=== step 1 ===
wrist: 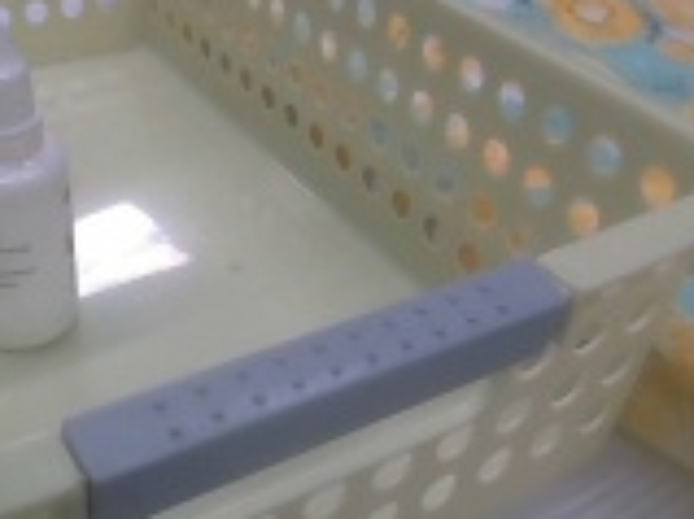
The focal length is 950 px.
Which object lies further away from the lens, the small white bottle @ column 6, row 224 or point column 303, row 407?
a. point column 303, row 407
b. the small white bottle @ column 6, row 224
b
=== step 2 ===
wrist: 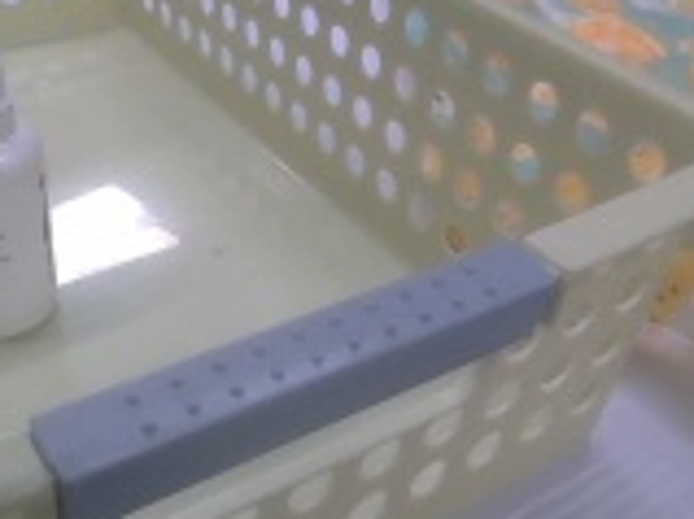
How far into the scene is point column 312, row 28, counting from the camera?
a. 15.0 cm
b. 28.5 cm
b
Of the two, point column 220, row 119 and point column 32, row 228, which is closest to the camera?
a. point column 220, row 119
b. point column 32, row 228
b
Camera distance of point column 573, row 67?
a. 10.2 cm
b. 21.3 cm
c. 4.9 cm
b
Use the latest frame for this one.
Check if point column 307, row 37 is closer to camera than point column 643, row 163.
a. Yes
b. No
b
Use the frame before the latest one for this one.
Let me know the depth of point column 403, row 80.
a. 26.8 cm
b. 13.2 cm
a
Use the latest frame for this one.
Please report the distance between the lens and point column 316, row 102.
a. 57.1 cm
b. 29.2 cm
b
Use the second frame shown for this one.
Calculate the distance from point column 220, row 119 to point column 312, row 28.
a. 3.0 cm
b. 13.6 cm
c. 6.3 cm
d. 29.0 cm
c
